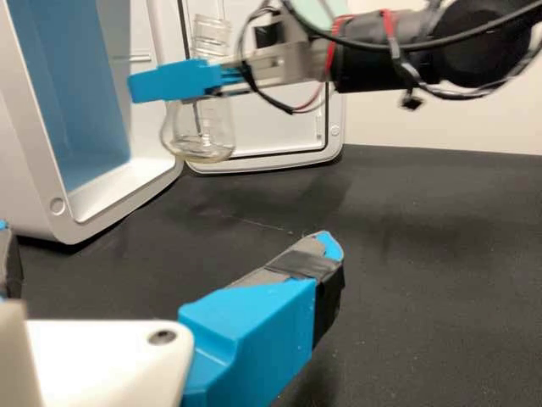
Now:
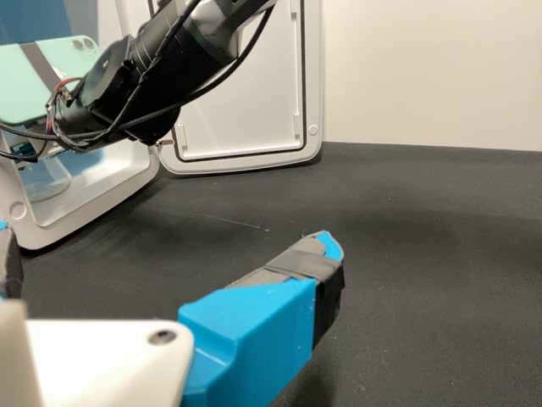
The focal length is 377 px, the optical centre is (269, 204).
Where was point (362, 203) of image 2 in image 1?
[383, 205]
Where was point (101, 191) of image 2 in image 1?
[130, 189]
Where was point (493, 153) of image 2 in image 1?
[516, 155]
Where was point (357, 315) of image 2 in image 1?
[381, 314]
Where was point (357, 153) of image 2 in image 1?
[378, 153]
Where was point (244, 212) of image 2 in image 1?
[267, 211]
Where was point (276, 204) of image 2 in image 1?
[298, 204]
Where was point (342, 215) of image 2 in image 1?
[364, 216]
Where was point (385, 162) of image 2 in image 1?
[406, 163]
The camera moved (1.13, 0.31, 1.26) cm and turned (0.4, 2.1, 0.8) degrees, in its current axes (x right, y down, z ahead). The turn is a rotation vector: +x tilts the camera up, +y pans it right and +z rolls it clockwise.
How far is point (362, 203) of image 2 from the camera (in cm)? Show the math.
Same point in image 1: (383, 205)
Lens distortion: small
Corrected for the turn = (383, 205) rotated by (-0.4, -2.1, -0.8) degrees = (368, 206)
Shift in x = 368 - 362 = 6 px, too small to triangulate
Depth by eye ≈ 48.0 cm
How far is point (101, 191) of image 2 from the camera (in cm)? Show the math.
Same point in image 1: (130, 189)
Lens distortion: small
Corrected for the turn = (130, 189) rotated by (-0.4, -2.1, -0.8) degrees = (114, 194)
Shift in x = 114 - 101 = 13 px
Pixels from centre = 114 - 269 = -155 px
Depth = (focal length * move right - pixels from centre * move ahead) / shift = (377 * 1.13 - (-155) * 1.26) / 13 = (426.01 - (-195.3)) / 13 = 621.31 / 13 = 47.8 cm
